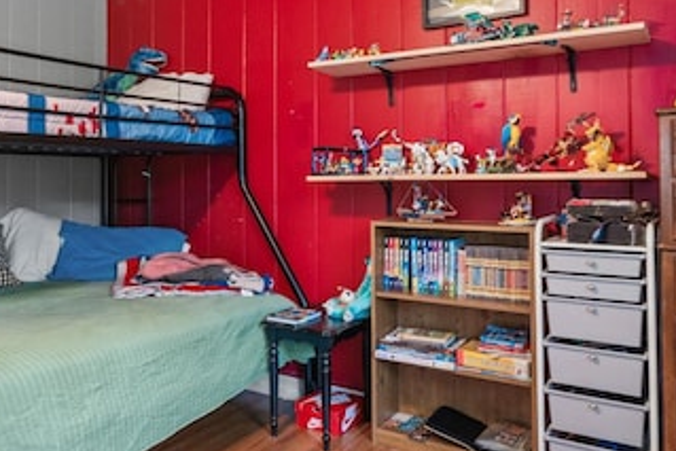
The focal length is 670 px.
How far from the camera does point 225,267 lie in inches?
115

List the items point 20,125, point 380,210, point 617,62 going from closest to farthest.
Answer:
point 20,125 → point 617,62 → point 380,210

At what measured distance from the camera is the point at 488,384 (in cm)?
276

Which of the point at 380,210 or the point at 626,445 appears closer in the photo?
the point at 626,445

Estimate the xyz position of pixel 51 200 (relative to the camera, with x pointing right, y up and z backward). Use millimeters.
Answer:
(-1501, 127, -3298)

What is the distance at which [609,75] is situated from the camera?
8.18 feet

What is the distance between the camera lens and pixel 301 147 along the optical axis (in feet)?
10.1

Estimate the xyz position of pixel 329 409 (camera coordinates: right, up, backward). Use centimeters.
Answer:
(-5, -69, -264)

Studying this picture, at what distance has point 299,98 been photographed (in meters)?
3.07

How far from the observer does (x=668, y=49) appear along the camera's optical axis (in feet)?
7.90

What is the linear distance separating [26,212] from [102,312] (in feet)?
3.30

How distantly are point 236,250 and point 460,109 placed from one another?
50.5 inches

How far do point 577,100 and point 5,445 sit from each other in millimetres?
2162

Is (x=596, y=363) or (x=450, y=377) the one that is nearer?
(x=596, y=363)

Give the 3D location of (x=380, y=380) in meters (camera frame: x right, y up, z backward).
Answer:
(0.14, -0.59, -2.74)

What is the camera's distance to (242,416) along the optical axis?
2.94 meters

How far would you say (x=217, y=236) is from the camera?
11.0 ft

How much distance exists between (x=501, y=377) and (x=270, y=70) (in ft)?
5.42

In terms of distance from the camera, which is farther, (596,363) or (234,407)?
(234,407)

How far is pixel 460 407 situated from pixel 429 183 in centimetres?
88

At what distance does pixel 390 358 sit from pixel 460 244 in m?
0.50

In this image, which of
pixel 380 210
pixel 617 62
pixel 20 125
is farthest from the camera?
pixel 380 210

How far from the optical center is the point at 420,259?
2654 millimetres
